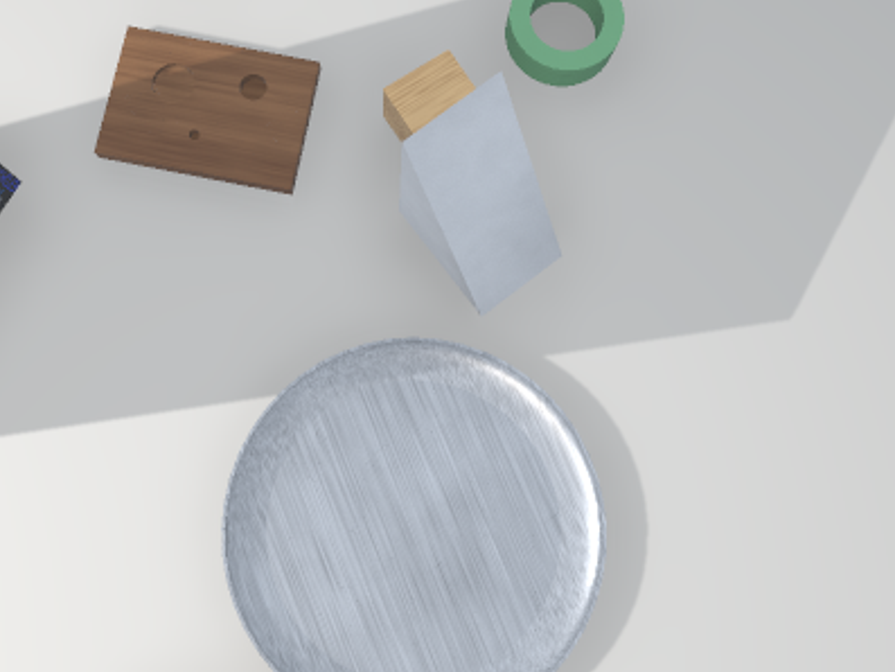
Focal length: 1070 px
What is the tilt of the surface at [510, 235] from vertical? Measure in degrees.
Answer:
32 degrees
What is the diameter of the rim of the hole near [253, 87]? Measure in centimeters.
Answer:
1.2 cm
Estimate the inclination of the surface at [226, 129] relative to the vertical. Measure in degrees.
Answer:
90 degrees
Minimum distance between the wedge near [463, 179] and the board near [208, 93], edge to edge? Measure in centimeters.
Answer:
4.7 cm
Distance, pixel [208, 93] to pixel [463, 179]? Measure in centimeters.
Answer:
13.3 cm
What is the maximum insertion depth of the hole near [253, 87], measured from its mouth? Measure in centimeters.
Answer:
0.6 cm
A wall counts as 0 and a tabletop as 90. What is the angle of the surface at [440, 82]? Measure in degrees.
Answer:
90 degrees
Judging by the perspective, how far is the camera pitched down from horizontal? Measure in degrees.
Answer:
81 degrees
